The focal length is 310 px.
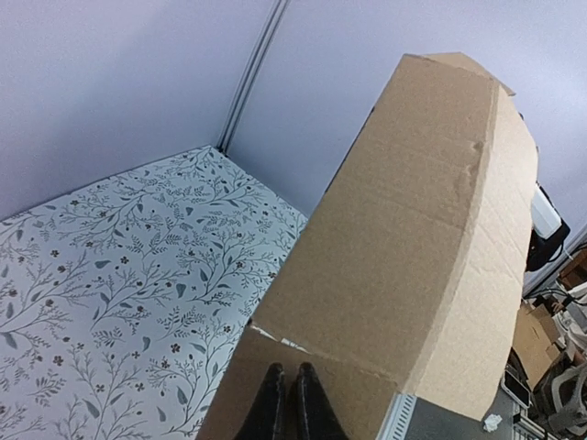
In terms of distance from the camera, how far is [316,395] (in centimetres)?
7.3

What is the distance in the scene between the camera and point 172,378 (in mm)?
423

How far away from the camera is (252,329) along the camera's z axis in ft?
0.340

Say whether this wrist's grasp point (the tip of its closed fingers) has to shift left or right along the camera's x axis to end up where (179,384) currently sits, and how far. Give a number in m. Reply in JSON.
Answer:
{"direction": "left", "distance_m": 0.174}

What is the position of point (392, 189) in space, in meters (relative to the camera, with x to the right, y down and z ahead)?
(0.039, -0.010, 0.116)

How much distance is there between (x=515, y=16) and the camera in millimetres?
497

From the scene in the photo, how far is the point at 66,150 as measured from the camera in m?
0.523

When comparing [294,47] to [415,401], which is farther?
[294,47]

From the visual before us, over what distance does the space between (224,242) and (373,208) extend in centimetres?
61.1

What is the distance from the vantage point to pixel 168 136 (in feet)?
2.578

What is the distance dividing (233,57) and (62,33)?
493 mm

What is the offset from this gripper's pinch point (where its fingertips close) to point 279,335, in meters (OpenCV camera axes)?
(-0.004, -0.012, 0.009)

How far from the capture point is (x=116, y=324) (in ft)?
1.454

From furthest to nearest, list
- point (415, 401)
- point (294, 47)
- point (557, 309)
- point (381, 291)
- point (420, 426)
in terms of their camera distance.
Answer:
point (557, 309) > point (294, 47) > point (415, 401) > point (420, 426) > point (381, 291)

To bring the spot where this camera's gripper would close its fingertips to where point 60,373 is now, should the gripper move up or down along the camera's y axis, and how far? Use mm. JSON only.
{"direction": "down", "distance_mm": 184}

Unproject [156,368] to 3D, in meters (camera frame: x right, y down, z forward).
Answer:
(-0.212, 0.242, 0.424)

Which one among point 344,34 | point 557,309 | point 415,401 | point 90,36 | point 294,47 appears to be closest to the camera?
point 90,36

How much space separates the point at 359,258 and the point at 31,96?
1.927 feet

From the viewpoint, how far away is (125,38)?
1.570 ft

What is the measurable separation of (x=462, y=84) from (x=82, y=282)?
595 millimetres

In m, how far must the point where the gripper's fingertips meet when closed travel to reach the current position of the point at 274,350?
0.011

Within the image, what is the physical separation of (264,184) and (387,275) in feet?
3.027

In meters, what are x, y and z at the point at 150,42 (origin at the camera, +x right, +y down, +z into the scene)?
(-0.288, -0.356, 0.535)

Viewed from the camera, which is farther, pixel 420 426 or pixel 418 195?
pixel 420 426

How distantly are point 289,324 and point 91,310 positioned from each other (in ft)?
1.610

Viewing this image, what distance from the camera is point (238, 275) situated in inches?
25.25
